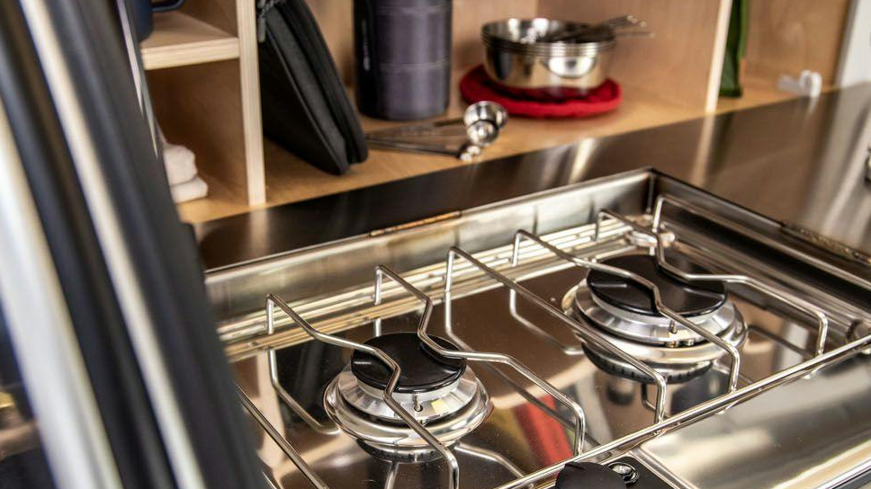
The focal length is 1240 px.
longer object the burner cap near column 645, row 295 vs the red folded cloth near column 541, row 107 ... the red folded cloth
dist the gray thermos near column 404, row 25 to the black zippered pouch near column 303, row 81 ... 0.17 metres
